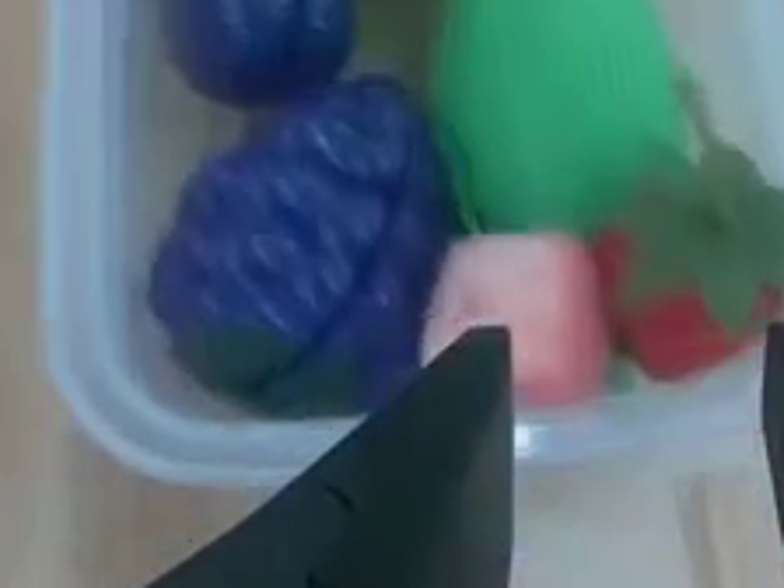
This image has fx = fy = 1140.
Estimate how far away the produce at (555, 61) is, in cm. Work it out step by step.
Real size ≈ 4.2 cm
Endpoints: (433, 93), (663, 33)
Size in pixels = √((663 - 433)² + (93 - 33)²) = 238 px
Depth = focal length · real size / size in pixels = 1140 · 4.2 / 238 = 20.1 cm
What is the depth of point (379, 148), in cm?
18.6
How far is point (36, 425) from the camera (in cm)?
19.6
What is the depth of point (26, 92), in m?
0.218
